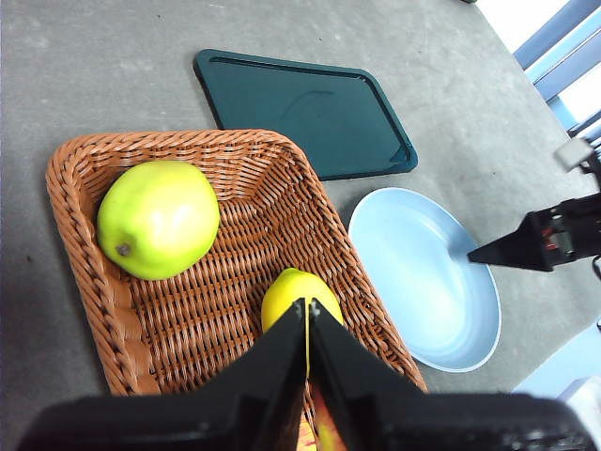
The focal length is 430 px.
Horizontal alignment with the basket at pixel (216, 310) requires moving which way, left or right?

left

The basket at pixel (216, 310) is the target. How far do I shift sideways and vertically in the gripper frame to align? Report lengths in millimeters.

left by 68, then down by 98

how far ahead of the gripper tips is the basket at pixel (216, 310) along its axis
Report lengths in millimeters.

160

